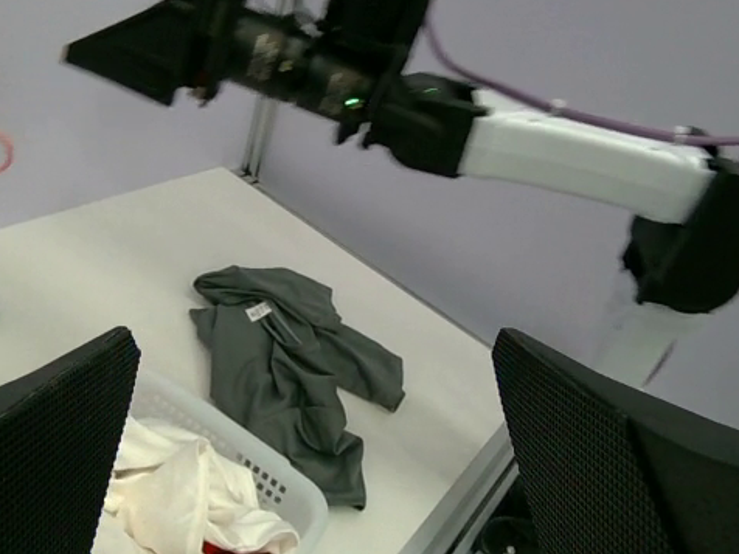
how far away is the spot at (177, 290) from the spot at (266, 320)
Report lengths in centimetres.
14.7 centimetres
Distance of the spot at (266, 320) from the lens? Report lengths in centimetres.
81.3 centimetres
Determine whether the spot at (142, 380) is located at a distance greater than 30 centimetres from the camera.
yes
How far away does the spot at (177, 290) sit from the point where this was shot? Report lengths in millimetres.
853 millimetres
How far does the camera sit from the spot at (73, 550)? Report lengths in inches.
4.3 inches
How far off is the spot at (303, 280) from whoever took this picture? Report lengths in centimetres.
91.6 centimetres
